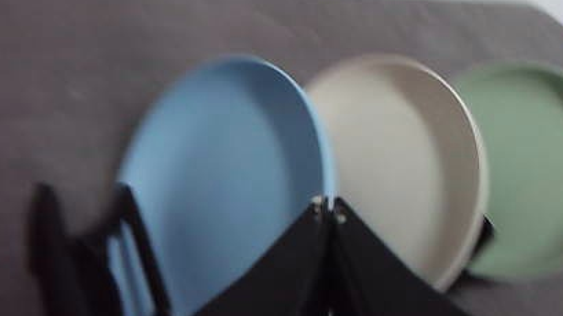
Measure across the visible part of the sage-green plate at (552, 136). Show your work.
Actual size ≈ 18.6 cm
Edges: (536, 63), (551, 272)
Apparent size = √((551 − 536)² + (272 − 63)²) = 210 px
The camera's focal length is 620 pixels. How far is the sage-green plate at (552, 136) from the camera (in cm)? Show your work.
Depth = focal length × actual size / apparent size = 620 × 18.6 / 210 = 54.9 cm
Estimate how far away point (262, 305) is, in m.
0.087
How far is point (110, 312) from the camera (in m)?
0.407
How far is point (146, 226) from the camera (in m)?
0.411
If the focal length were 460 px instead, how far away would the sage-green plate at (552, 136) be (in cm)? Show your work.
Depth = focal length × actual size / apparent size = 460 × 18.6 / 210 = 40.7 cm
